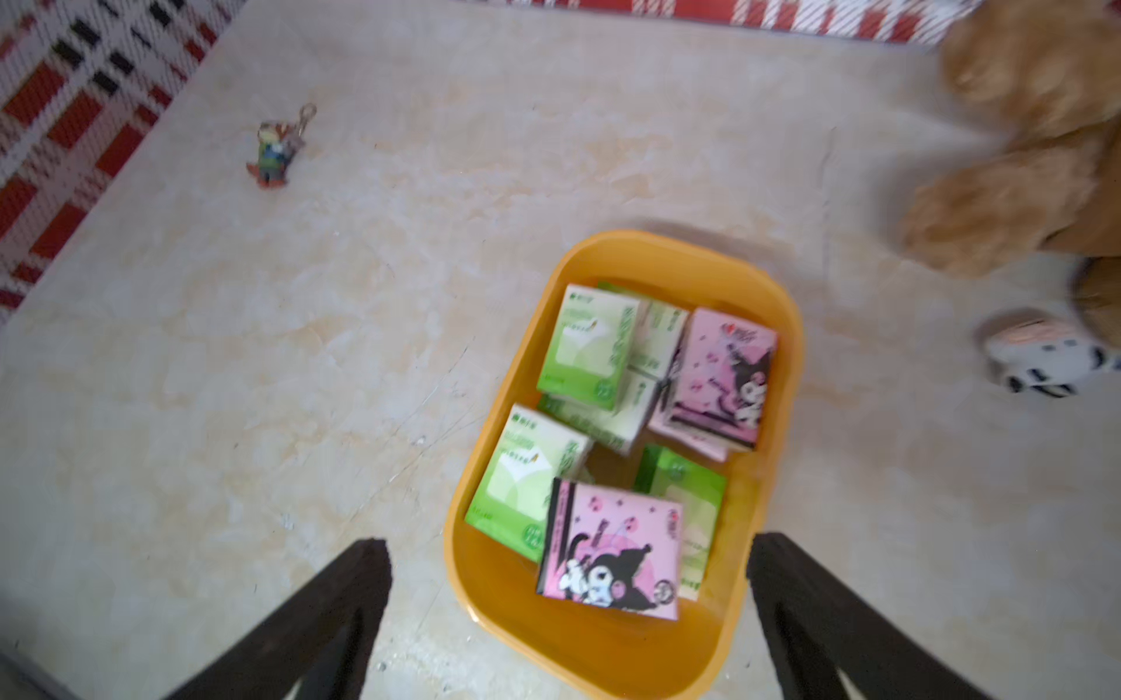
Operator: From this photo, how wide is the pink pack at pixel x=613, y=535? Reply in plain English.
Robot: The span of the pink pack at pixel x=613, y=535 from edge to edge is 73 millimetres.
